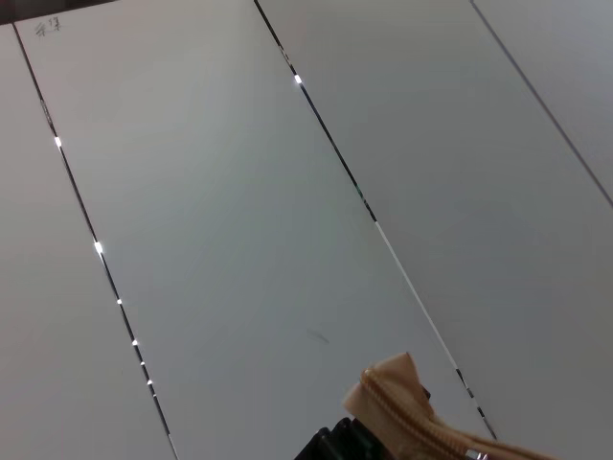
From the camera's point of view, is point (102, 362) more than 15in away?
yes
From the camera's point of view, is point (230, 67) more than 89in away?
no
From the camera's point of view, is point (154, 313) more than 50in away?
no
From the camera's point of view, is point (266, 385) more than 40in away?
no
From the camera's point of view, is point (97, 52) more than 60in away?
no
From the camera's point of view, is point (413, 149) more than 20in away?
yes
